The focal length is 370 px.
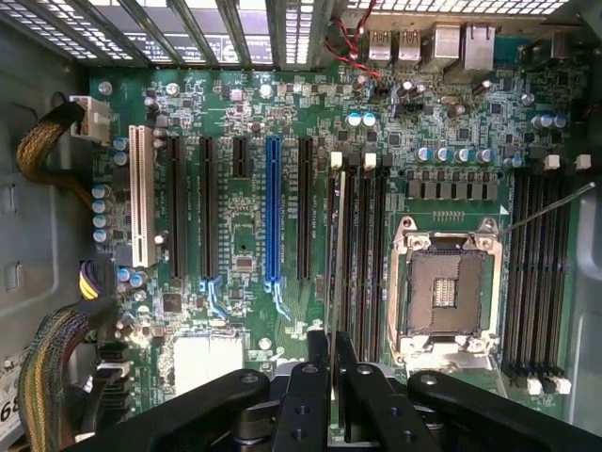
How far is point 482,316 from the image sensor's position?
0.833 ft

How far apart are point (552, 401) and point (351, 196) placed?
0.207 m

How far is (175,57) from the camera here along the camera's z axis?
0.217 metres

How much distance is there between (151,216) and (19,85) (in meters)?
0.094

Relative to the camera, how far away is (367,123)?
0.230 meters

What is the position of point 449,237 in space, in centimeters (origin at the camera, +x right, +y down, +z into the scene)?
(9.9, 0.5, 24.5)

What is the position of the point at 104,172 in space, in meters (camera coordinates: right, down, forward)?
(-0.125, -0.037, 0.235)

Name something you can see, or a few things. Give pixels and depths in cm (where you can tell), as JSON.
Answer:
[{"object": "motherboard", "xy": [236, 188], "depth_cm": 24.0}, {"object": "open socket", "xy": [451, 283], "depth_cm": 24.9}, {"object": "ram", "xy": [337, 255]}]

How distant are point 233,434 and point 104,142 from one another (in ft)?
0.662

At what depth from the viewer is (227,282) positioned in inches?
9.69

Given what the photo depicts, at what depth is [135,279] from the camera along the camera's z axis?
0.769ft

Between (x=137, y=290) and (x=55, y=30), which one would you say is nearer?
(x=55, y=30)

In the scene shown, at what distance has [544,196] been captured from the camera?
245mm

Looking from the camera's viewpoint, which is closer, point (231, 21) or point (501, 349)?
point (231, 21)

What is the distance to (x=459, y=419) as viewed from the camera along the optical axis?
0.298 ft

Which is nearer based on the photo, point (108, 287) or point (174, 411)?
point (174, 411)

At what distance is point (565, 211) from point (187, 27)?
0.256m

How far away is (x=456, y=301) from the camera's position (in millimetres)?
250
